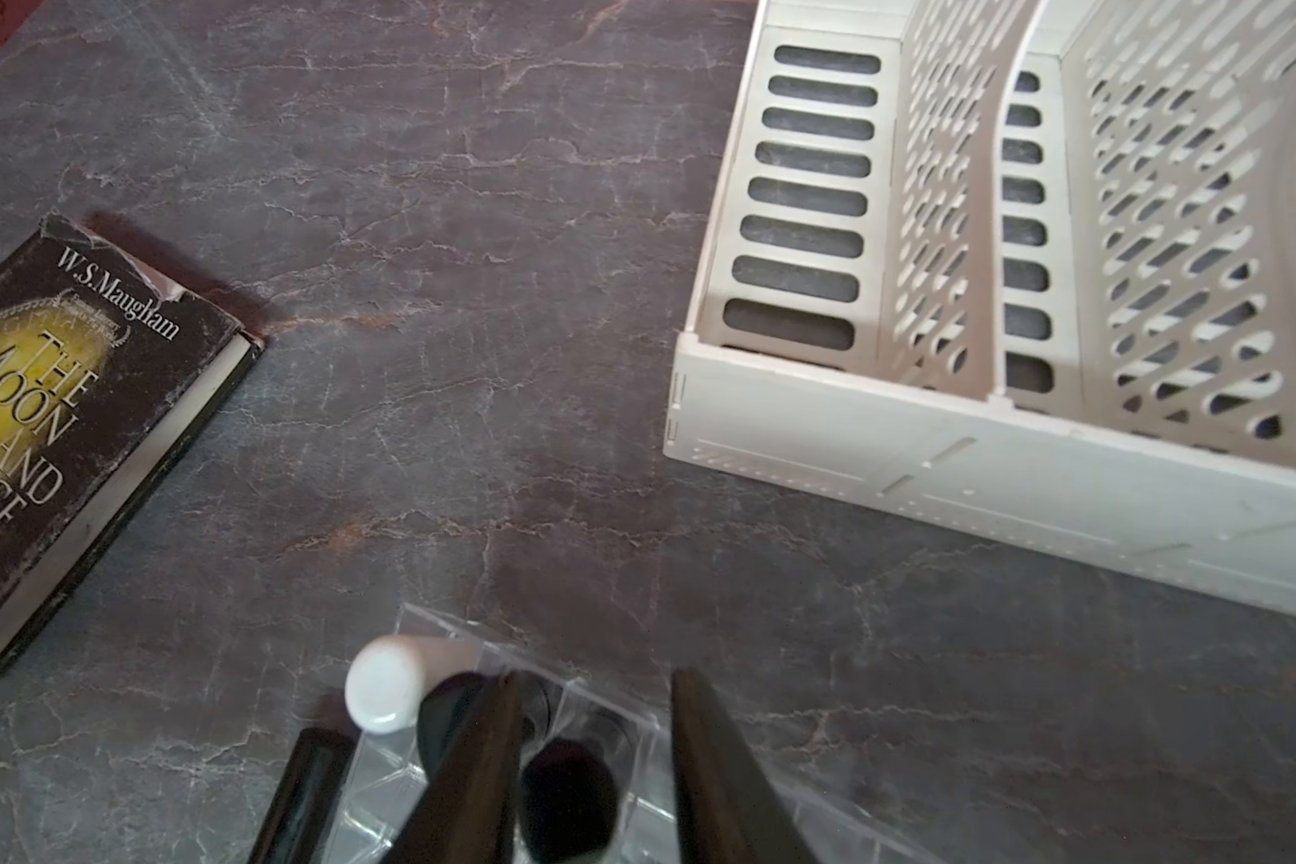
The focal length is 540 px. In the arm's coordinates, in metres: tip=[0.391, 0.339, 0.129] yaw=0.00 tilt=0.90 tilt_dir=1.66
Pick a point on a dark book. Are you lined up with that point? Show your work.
Dark book: at (5, 445)
Spot straight below the gripper: (623, 686)
Offset right in the image ≈ -0.268 m
Offset up in the image ≈ 0.086 m
Image right, in the arm's axes = (cos(yaw), sin(yaw)) = (cos(0.00), sin(0.00)) = (1.000, 0.000)
Image up, in the arm's axes = (-sin(yaw), cos(yaw)) = (0.000, 1.000)
Move = offset right × image right + offset up × image up = -0.268 × (1.000, 0.000) + 0.086 × (0.000, 1.000) = (-0.268, 0.086) m
Goal = tip + move = (0.391, 0.339) + (-0.268, 0.086) = (0.123, 0.425) m
Length of the move = √((-0.268)² + 0.086²) = 0.281 m
Lined up (within 0.02 m)? 0.281 ≥ 0.02, so no
